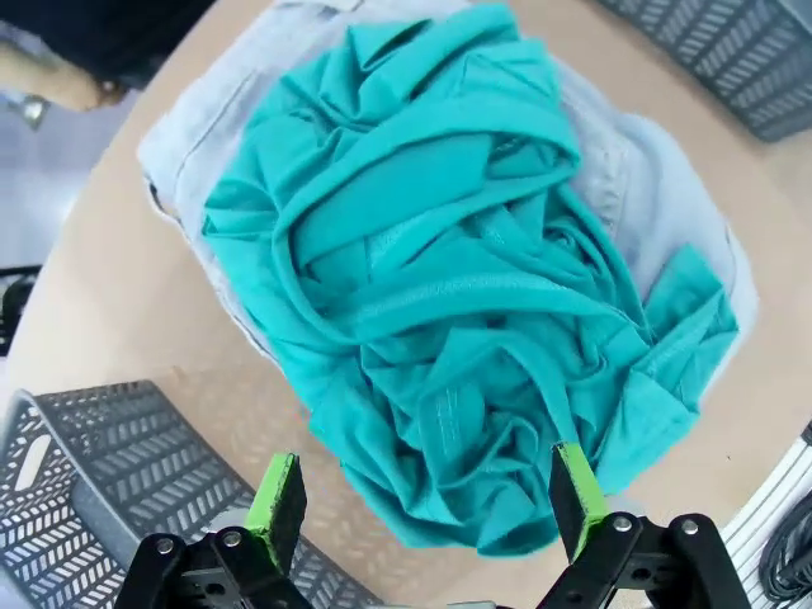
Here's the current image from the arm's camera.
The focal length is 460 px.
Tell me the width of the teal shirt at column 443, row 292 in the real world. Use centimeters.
14.2 centimeters
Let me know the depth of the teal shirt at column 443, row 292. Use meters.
0.156 meters
